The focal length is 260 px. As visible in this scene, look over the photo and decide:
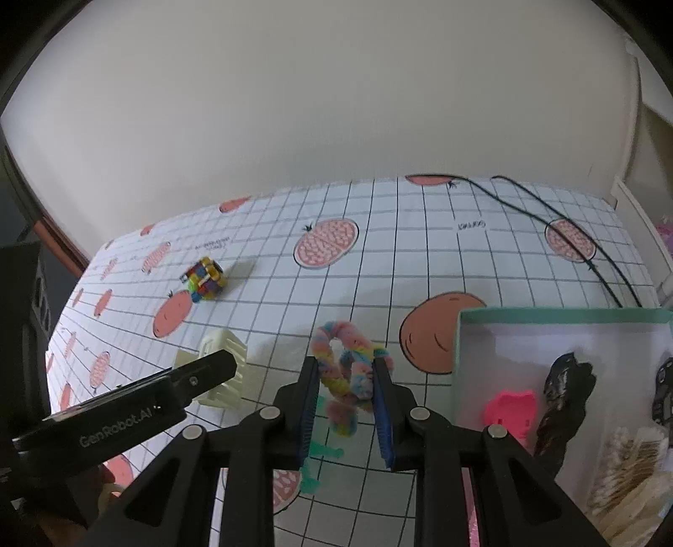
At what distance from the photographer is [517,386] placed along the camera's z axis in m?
0.13

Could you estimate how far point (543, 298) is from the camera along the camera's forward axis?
6.16 inches

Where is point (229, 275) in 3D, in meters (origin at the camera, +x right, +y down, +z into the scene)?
(-0.129, -0.021, 0.273)

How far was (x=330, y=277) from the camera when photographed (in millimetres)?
227

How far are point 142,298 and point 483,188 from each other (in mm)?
498

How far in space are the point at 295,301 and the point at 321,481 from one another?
14.7cm

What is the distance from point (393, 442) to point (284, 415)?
0.123ft

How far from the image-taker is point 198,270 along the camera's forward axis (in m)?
0.23

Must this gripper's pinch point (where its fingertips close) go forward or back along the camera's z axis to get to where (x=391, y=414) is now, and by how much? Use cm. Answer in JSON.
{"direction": "back", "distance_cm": 4.8}

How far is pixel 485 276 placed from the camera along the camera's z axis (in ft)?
0.60

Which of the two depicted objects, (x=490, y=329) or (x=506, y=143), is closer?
(x=490, y=329)

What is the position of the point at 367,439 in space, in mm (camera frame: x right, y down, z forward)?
(15, 88, 138)

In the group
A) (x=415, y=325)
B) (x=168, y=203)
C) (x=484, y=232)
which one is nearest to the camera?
(x=415, y=325)

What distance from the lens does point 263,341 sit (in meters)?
0.20

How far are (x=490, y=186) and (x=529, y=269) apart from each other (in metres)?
0.13

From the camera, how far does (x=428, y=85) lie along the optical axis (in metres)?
0.22

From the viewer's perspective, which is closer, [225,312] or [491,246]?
[491,246]

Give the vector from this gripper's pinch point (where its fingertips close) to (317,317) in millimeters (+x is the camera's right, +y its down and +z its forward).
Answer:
(-21, -17, 75)

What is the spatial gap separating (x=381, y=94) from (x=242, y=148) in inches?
9.10

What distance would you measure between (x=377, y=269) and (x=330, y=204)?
12.8cm

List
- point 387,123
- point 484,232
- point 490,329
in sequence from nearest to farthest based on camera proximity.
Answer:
point 490,329, point 484,232, point 387,123

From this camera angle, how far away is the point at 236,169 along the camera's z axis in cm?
37.6

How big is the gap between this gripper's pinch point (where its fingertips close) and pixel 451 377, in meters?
0.07

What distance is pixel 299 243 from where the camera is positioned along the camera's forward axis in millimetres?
271

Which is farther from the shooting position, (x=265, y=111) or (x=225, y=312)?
(x=265, y=111)

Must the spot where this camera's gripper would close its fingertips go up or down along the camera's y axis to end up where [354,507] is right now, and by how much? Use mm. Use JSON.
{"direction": "down", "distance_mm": 88}

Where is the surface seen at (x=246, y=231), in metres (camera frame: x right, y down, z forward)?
(-0.128, -0.083, 0.322)
